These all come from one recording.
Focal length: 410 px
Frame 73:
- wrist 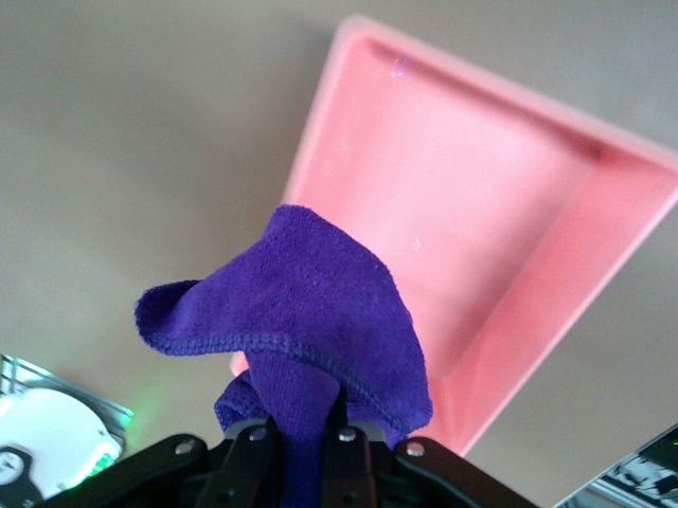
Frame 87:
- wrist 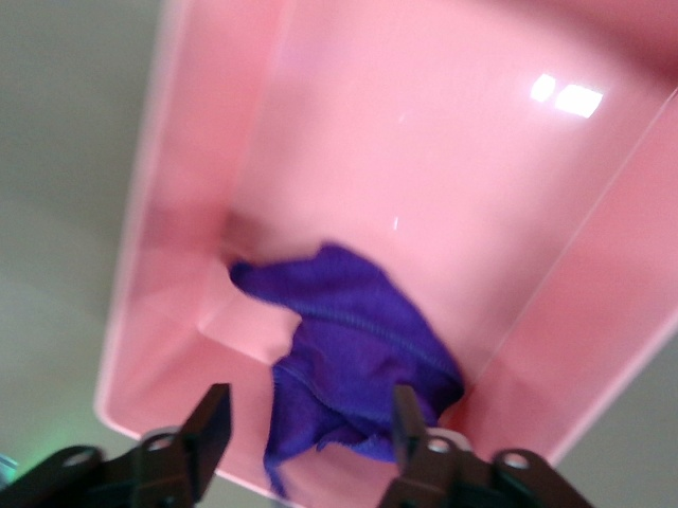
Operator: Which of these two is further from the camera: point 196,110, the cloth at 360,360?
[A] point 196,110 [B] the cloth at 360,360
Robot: B
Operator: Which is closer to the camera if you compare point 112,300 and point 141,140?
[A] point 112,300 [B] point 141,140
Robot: B
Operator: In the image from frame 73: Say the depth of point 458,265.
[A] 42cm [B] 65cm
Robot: A
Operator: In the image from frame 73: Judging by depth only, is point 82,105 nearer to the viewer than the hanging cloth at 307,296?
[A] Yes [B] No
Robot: B
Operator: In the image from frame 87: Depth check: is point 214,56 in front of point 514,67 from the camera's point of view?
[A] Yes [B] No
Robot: A
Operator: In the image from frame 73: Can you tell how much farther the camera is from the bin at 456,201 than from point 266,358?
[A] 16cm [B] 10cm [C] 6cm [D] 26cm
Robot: D
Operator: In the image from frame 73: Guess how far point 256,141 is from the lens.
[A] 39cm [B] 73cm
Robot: A
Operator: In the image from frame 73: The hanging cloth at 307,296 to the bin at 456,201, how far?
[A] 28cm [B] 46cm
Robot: A
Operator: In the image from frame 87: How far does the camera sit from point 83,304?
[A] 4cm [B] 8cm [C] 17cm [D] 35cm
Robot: D
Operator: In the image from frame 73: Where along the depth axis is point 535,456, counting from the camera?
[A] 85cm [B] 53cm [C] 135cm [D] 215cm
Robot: B
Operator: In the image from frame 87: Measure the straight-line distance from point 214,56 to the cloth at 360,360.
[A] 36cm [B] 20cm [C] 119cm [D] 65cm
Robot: B
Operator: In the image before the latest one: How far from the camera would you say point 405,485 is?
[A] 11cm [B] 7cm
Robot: A
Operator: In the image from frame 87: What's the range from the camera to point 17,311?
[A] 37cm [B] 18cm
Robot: A
